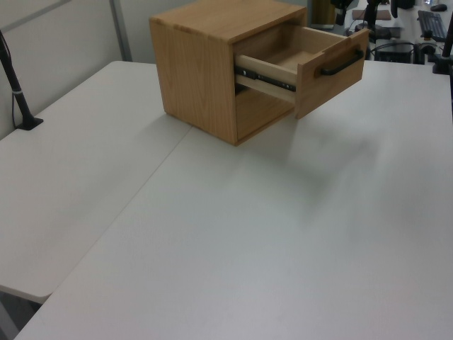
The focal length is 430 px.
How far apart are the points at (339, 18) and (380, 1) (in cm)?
12.3
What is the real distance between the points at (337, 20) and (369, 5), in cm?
10.2
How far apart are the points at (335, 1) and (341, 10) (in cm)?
2.7
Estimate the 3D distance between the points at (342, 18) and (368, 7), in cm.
9.5
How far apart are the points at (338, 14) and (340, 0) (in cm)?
3.9
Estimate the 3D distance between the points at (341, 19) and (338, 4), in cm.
4.4
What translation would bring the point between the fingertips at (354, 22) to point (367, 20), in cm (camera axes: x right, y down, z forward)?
3.8, -1.1, 1.7
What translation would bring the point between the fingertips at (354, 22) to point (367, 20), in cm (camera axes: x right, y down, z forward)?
3.7, -1.2, 1.9
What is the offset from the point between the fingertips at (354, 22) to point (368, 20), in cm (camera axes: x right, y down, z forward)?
3.9, -1.0, 1.5
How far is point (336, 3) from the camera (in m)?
0.973
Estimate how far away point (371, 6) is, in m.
1.036
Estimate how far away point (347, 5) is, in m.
0.982
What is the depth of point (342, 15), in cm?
99.7
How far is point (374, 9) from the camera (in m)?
1.033
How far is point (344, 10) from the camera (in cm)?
99.0
